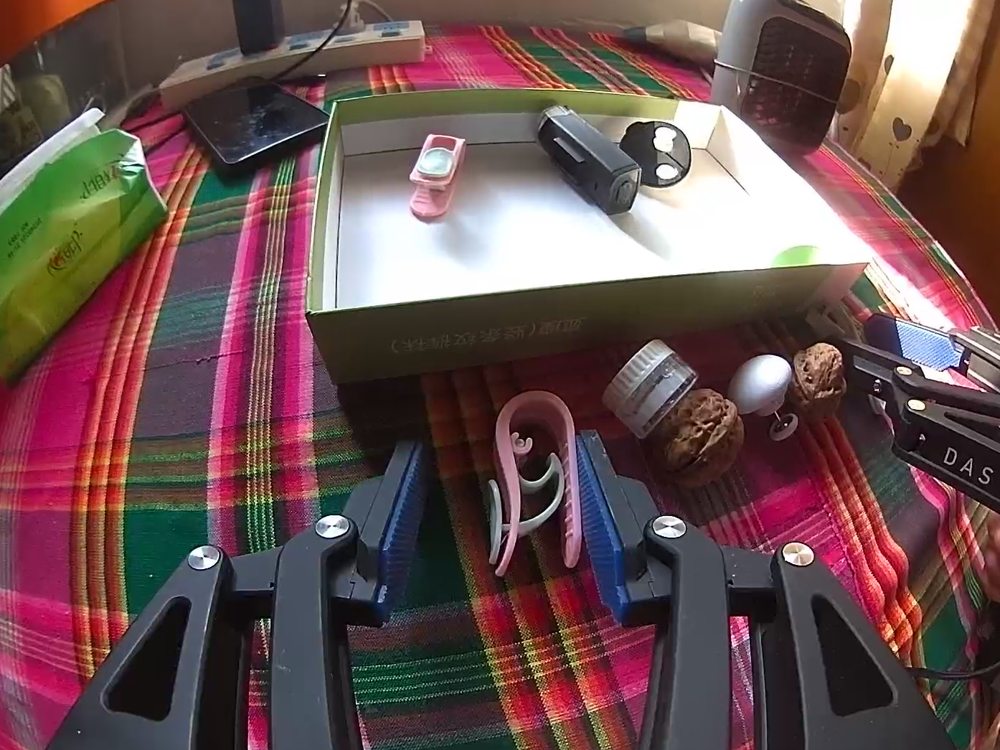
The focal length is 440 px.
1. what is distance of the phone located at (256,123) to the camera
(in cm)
~23.5 cm
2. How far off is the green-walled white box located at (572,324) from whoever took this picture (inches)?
~5.4 in
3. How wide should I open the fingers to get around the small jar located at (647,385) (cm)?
~2.6 cm
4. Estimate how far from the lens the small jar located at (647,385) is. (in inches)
~4.8 in
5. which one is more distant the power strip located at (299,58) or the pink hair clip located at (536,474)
the power strip
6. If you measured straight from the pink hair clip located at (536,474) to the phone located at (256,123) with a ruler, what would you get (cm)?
~26.9 cm
